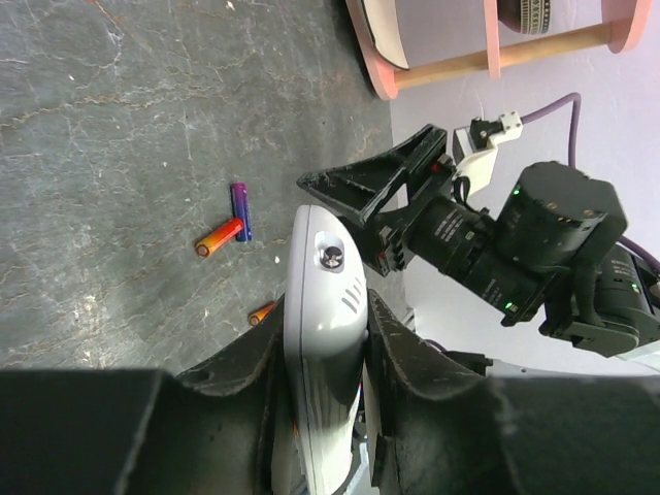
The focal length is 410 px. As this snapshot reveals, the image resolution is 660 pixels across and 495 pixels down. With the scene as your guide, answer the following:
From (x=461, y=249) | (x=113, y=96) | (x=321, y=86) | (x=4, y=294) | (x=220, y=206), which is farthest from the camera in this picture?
(x=321, y=86)

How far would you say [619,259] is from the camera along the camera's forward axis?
312mm

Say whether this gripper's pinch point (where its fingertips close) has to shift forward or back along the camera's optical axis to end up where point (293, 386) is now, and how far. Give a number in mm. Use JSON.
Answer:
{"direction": "back", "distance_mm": 54}

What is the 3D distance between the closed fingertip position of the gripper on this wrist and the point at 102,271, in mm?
121

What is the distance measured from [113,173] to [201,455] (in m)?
0.194

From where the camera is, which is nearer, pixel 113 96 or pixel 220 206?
pixel 113 96

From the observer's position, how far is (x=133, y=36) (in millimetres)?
222

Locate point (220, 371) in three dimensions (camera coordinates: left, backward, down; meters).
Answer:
(0.022, -0.077, 0.024)

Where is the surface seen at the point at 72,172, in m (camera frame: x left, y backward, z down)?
(0.122, -0.185, -0.035)

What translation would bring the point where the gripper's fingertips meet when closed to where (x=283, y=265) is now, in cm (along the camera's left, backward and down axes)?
(4.5, -21.0, -0.4)

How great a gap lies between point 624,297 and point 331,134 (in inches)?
13.19

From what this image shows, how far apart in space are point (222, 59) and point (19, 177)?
177mm

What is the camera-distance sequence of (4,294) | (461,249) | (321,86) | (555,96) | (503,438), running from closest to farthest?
(503,438)
(4,294)
(461,249)
(321,86)
(555,96)

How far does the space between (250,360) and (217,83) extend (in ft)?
0.843

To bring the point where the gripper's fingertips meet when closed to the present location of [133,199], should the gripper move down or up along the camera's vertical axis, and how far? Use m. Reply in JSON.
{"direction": "up", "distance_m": 0.046}

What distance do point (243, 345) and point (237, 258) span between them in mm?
210

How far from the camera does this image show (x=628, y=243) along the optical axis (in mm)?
334

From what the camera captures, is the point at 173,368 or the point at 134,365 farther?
the point at 173,368

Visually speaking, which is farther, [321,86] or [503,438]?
[321,86]

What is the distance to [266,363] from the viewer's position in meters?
0.083

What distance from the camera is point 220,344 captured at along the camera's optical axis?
0.272m

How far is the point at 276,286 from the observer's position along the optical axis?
34.7 centimetres

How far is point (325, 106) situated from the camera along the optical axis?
0.470 meters

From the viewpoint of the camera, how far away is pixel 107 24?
0.207 meters

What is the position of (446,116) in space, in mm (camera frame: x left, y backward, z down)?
(-207, -762, -250)

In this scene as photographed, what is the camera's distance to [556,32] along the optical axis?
2.272 ft

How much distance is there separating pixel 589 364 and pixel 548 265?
589 mm
